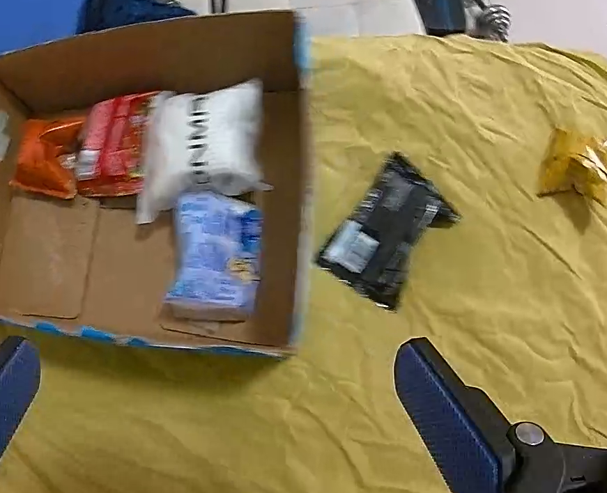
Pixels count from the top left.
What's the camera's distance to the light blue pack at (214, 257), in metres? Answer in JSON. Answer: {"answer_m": 0.314}
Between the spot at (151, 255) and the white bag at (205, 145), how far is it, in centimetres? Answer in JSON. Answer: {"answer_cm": 11.5}
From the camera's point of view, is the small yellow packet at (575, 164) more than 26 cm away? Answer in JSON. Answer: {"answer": true}
